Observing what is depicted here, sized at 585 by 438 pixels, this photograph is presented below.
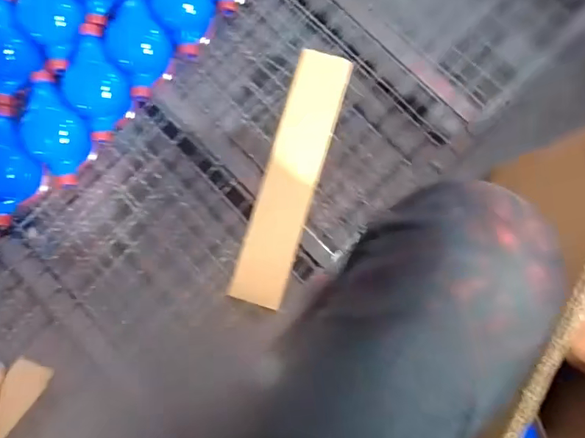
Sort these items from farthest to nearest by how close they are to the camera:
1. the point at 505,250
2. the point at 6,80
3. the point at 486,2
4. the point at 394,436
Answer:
the point at 486,2
the point at 6,80
the point at 394,436
the point at 505,250

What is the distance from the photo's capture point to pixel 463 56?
0.64m

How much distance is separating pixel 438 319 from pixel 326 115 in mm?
420

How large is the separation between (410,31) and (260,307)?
0.50 meters

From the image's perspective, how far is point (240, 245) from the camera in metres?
0.62

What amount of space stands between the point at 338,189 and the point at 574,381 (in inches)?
15.68

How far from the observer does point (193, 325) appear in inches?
24.12

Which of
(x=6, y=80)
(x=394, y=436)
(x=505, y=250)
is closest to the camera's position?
(x=505, y=250)

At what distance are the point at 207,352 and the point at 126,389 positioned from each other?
0.13 m

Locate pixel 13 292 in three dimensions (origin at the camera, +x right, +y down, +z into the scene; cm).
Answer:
(-40.0, 10.6, 61.6)

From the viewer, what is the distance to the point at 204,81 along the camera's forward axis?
65.4 centimetres

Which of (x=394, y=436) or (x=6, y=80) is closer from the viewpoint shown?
(x=394, y=436)

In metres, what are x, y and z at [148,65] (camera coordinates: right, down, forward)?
(-0.196, -0.210, 0.591)

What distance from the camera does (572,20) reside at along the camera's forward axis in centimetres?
64.7

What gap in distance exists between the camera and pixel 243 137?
0.64 meters

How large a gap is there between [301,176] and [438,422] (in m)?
0.39

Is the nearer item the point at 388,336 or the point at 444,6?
the point at 388,336

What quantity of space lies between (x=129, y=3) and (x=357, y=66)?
331 mm

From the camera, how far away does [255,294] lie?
1.992 ft

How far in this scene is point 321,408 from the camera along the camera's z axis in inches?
11.34

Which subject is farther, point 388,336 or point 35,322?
point 35,322

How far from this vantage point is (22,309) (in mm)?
614

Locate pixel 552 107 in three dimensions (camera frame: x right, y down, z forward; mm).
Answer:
(423, -182, 734)
